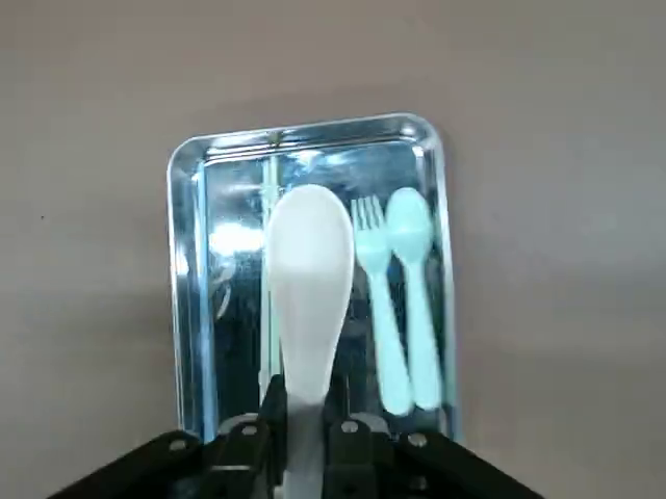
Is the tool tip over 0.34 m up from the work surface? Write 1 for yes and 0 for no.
0
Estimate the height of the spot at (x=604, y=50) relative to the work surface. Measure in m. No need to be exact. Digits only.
0.00
